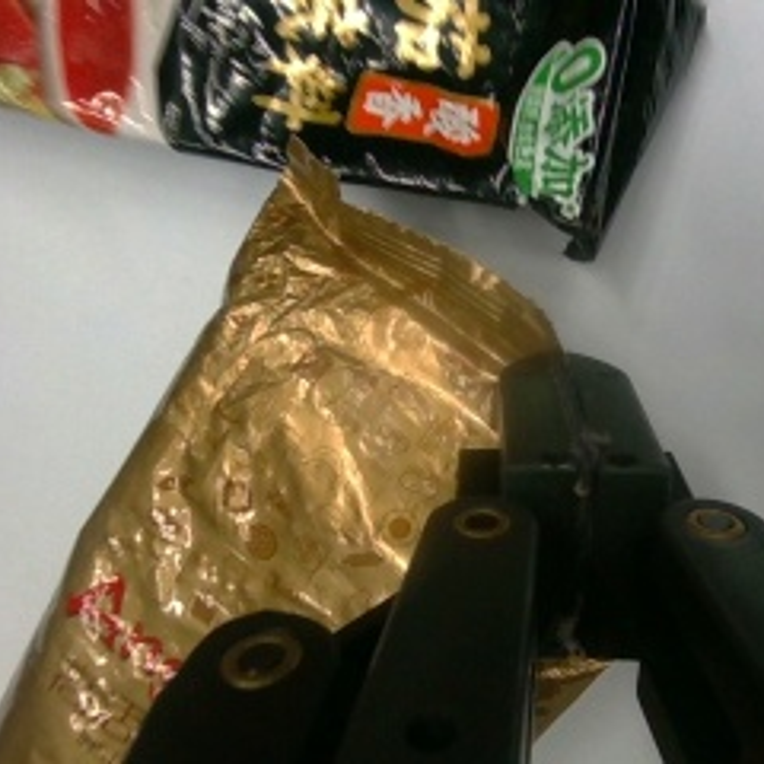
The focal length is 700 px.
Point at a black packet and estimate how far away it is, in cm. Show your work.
Location: (463, 100)
Edge pixels: (163, 130), (654, 130)
Apparent size = 654 - 163 = 491 px
Real size ≈ 10.6 cm
Depth = focal length · real size / apparent size = 700 · 10.6 / 491 = 15.1 cm
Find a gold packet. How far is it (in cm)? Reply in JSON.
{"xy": [281, 485], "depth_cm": 10.4}
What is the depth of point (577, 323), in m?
0.170
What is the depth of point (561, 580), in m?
0.081
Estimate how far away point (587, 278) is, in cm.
17.1
